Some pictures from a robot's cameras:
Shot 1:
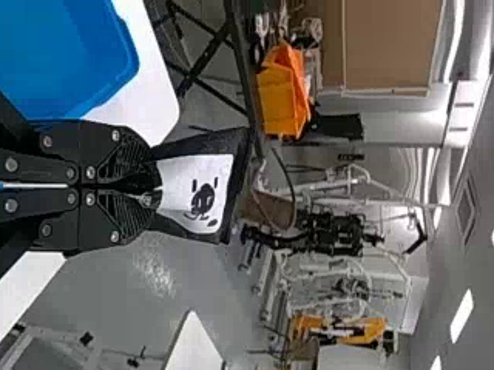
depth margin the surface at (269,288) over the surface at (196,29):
2.05 metres.
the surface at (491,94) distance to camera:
3.87 metres.
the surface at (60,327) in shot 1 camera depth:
1.43 metres.
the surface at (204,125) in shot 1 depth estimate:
2.58 metres.
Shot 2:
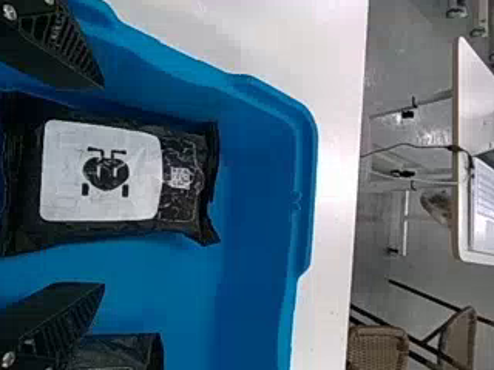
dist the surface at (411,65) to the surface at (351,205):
2.37 metres.
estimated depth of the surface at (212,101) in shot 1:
2.69 metres.
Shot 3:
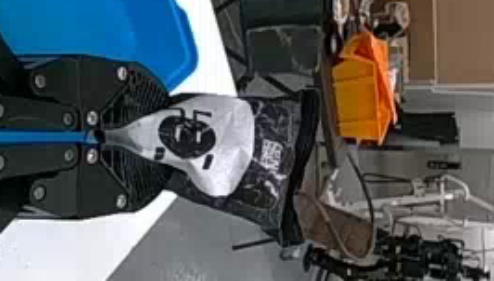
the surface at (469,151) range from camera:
4.51 metres.
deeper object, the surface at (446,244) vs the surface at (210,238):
The surface at (446,244).
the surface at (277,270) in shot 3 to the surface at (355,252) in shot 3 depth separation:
0.89 metres.
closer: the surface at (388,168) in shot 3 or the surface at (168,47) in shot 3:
The surface at (168,47) in shot 3.
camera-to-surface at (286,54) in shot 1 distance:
1.32 metres.
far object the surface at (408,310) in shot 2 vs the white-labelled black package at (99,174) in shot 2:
The surface at (408,310) in shot 2.
